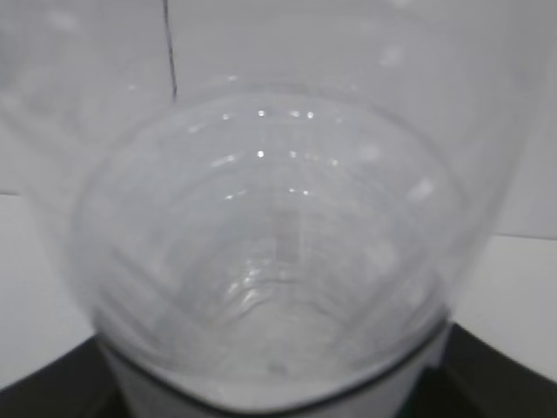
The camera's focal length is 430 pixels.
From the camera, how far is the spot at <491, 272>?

Maybe 41.8 cm.

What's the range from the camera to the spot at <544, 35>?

It's 36.6 cm away.

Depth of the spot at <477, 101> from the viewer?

It's about 40.3 cm away.

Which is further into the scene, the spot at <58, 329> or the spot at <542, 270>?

The spot at <542, 270> sits farther back.

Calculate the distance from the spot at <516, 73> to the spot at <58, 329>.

~44.7 cm

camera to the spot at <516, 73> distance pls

Depth: 38.5 cm.

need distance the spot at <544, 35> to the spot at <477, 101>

It's about 7.3 cm.

